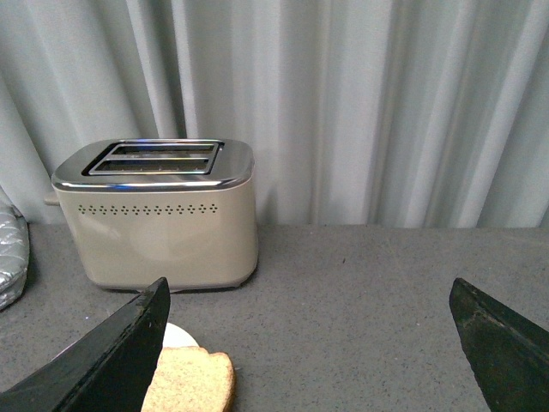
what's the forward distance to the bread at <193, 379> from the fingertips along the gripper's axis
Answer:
0.138 m
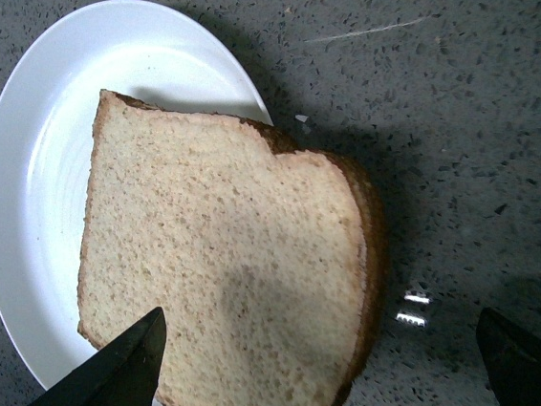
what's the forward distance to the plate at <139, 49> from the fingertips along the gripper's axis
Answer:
0.104 m
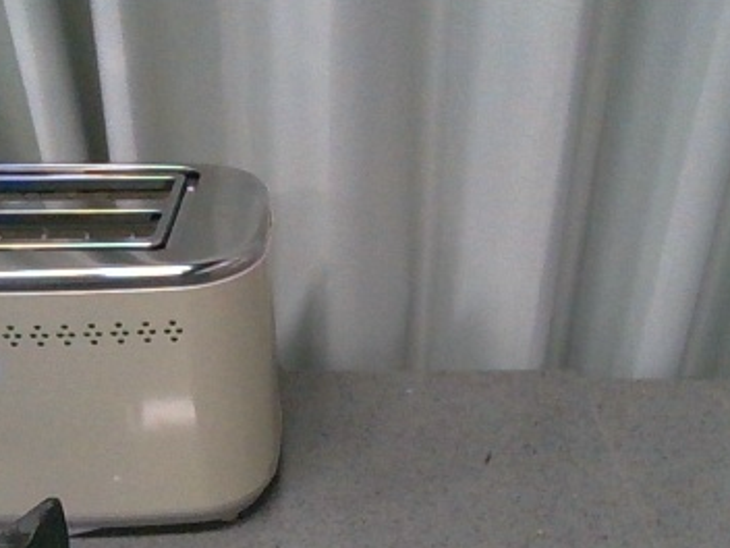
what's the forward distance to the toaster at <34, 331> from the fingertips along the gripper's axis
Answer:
0.280 m
